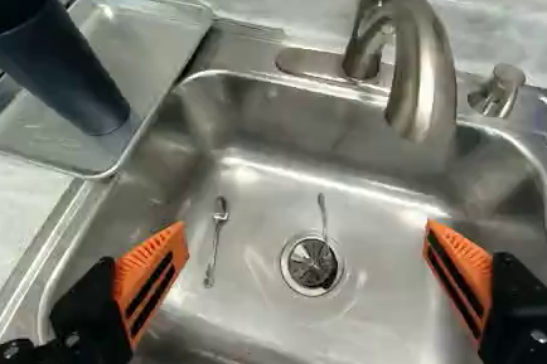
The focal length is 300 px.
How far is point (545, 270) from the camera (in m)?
0.358
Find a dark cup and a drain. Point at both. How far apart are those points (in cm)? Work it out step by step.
Dark cup: pixel (66, 62), depth ≈ 30.9 cm
Drain: pixel (309, 261), depth ≈ 54.9 cm
Offset in the image plane ≈ 38.4 cm
Depth offset = 54.9 - 30.9 = 24.0 cm
Total distance = √(offset in the image plane² + depth offset²) = √(38.4² + 24.0²) = 45.3 cm
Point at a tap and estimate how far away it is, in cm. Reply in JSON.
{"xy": [421, 106], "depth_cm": 21.2}
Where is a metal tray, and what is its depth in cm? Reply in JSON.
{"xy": [144, 37], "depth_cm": 49.9}
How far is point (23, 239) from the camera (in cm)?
34.0
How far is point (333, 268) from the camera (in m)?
0.543
